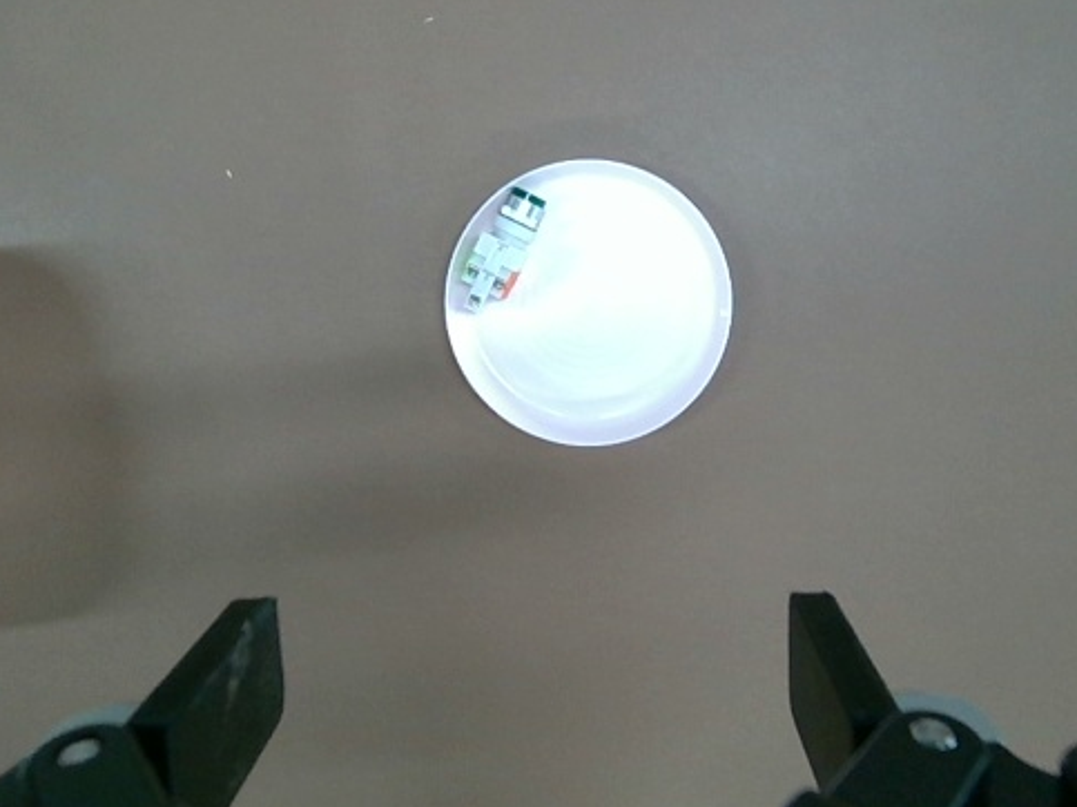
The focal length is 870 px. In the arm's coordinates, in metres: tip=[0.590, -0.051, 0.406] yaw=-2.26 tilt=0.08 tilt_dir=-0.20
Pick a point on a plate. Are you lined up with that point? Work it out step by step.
Plate: at (609, 333)
Going straight down, the gripper lands at: (591, 357)
Error right in the picture ≈ 0.011 m
Error up in the picture ≈ 0.016 m
Picture right, in the arm's axes = (cos(yaw), sin(yaw)) = (cos(-2.26), sin(-2.26)) = (-0.636, -0.772)
Picture up, in the arm's axes = (-sin(yaw), cos(yaw)) = (0.772, -0.636)
Move = error right × picture right + error up × picture up = 0.011 × (-0.636, -0.772) + 0.016 × (0.772, -0.636) = (0.005, -0.019) m
New position = tip + move = (0.590, -0.051) + (0.005, -0.019) = (0.595, -0.070) m
Length of the move = √(0.005² + (-0.019)²) = 0.01965 m
Lined up (within 0.02 m)? 0.01965 < 0.02, so yes
